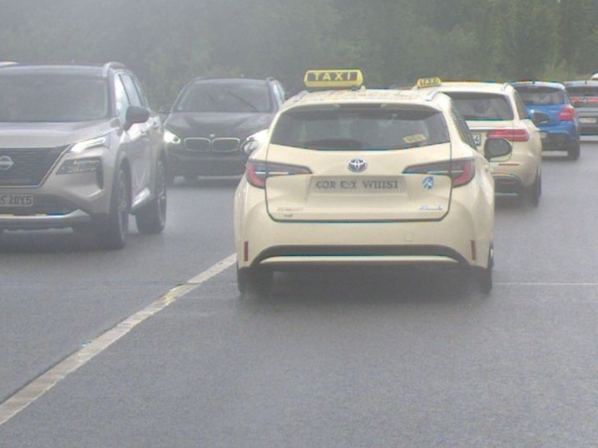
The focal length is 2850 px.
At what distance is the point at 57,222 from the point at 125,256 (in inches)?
61.1

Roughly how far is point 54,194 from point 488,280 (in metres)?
7.56

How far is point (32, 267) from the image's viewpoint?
23.2 meters

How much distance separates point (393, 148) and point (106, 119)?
27.9 feet

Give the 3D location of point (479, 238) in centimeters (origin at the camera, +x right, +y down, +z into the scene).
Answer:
(118, 10, 1855)

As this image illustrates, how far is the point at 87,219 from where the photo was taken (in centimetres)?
2587

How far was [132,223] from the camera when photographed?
2607 cm

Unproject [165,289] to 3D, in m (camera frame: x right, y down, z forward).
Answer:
(-0.95, 0.47, 20.46)

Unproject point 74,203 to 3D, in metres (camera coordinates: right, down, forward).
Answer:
(-2.02, -0.19, 25.72)

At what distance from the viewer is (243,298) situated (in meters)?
19.5

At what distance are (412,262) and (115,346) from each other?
9.93 feet

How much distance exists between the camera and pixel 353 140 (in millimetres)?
19711

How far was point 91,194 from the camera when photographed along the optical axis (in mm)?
25779

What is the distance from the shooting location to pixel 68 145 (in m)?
25.7

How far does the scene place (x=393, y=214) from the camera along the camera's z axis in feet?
60.8

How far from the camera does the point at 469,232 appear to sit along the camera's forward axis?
18531 mm
